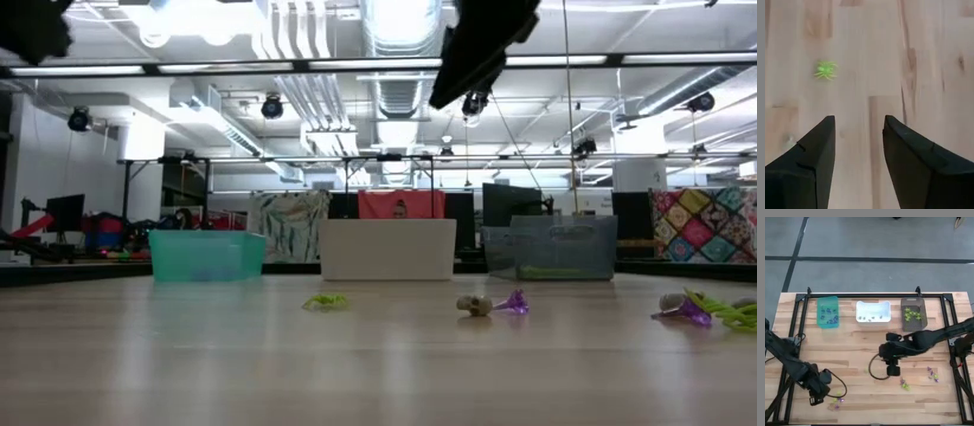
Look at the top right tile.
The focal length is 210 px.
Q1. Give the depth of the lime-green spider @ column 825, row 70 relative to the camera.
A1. ~27.2 centimeters

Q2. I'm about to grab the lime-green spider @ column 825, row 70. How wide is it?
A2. ~2.7 centimeters

